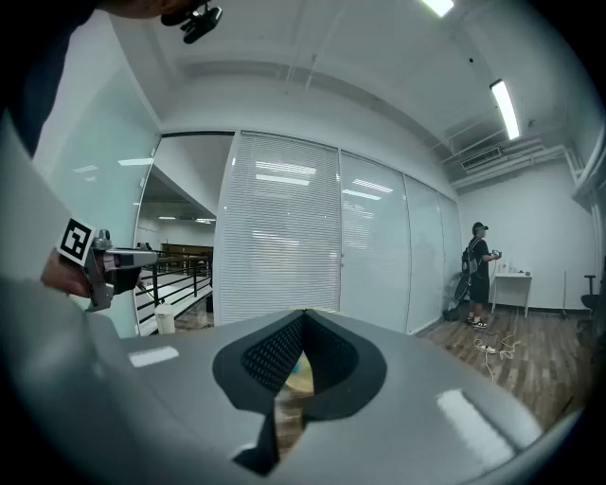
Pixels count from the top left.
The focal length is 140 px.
Operator: Depth reading at the spot at <234, 310>? No need to be exact.
Robot: 1.1 m
Operator: between the spot at <385, 142> and the spot at <319, 273> which is further from camera
Robot: the spot at <385, 142>
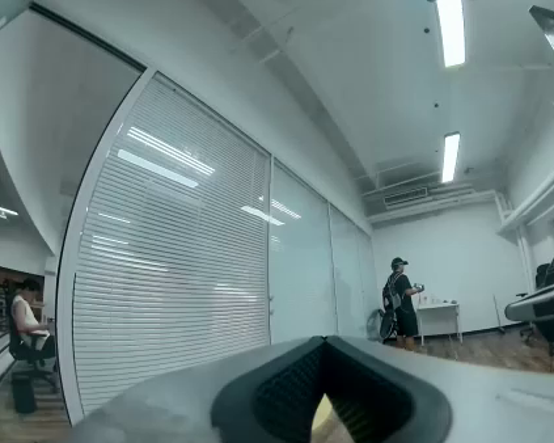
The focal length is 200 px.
Operator: Depth reading at the spot at <339, 315>? No need to be exact.
Robot: 2.1 m
Operator: between the spot at <195, 83> and the spot at <297, 218> which is further from camera
Robot: the spot at <297, 218>
